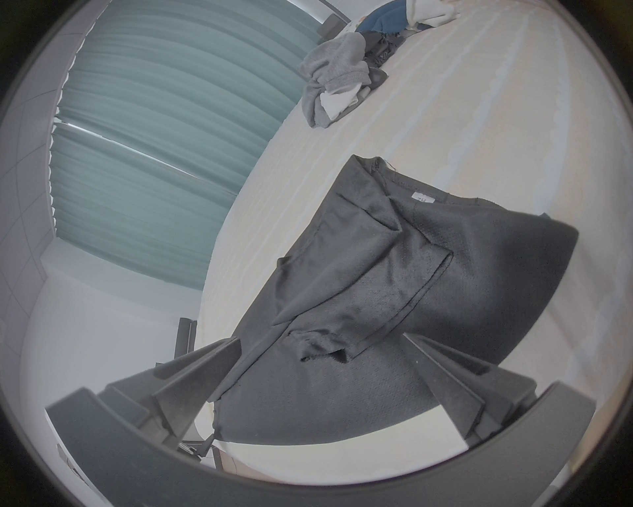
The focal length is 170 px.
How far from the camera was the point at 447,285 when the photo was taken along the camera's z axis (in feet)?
0.283

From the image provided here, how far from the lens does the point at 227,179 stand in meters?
1.376

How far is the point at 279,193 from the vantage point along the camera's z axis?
398mm

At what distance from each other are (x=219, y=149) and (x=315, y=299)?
1602 mm

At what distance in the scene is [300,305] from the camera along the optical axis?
0.175m

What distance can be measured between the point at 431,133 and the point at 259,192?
1.884ft

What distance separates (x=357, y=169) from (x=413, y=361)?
18.3 centimetres

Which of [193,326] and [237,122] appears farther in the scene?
[193,326]

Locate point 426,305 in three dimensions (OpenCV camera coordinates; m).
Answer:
(0.068, 0.032, 0.092)

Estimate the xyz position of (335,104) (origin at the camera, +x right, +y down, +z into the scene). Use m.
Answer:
(0.036, -0.293, 0.266)

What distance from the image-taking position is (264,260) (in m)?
0.326

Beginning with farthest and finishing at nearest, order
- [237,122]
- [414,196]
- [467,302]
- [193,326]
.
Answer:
[193,326] → [237,122] → [414,196] → [467,302]

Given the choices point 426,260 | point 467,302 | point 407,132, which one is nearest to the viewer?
point 467,302

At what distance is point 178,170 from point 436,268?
183.4 centimetres

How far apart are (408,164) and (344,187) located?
0.077m

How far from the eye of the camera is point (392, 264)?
0.118m

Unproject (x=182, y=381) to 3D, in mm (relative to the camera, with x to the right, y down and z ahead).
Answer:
(-48, 45, 42)

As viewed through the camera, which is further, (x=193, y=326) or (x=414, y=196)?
(x=193, y=326)

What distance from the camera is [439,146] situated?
4.73 inches

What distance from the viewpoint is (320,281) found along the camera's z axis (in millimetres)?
162

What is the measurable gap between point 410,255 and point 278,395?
7.81 inches

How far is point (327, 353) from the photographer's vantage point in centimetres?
13.3

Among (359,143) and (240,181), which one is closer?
(359,143)
